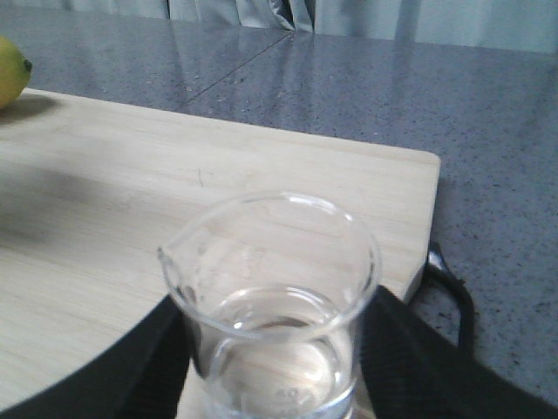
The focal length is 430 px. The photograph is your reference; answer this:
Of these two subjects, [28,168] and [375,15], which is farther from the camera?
[375,15]

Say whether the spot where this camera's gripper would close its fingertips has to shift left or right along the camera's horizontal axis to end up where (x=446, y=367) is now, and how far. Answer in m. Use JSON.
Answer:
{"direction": "right", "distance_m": 0.028}

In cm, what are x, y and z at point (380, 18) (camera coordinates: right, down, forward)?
(12.5, -23.1, 54.8)

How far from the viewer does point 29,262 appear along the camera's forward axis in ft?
0.593

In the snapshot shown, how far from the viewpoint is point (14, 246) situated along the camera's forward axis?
190 mm

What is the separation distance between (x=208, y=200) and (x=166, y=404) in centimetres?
13.5

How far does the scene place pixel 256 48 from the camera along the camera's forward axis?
0.516m

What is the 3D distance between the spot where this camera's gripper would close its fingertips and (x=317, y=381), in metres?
0.019

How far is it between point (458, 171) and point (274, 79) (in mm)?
217

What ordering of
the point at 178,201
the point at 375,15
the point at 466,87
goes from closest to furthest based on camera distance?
1. the point at 178,201
2. the point at 466,87
3. the point at 375,15

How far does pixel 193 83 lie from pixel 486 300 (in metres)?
0.328

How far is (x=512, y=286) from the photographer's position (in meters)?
0.190

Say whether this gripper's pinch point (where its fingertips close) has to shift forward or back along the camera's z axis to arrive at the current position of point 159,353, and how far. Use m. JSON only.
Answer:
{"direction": "back", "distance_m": 0.032}

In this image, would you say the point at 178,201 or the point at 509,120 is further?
the point at 509,120

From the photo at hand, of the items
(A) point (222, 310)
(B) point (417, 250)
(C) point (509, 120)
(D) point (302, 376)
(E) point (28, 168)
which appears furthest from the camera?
(C) point (509, 120)

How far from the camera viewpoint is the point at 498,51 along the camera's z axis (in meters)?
0.493

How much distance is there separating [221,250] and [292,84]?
1.027ft

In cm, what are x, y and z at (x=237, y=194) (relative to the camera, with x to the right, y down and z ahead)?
(-2.3, -0.3, 22.2)

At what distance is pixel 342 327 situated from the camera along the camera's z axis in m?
0.101

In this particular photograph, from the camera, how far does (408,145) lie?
30.4 cm

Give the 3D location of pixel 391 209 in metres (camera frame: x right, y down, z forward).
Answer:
(0.053, 0.004, 0.210)

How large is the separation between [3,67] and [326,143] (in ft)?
0.723

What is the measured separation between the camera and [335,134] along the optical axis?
319 millimetres

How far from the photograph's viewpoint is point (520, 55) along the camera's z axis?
0.480 metres

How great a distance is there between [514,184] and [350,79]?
0.683ft

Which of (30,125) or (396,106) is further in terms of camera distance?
(396,106)

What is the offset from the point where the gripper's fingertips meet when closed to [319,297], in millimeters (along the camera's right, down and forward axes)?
(11, 0, 21)
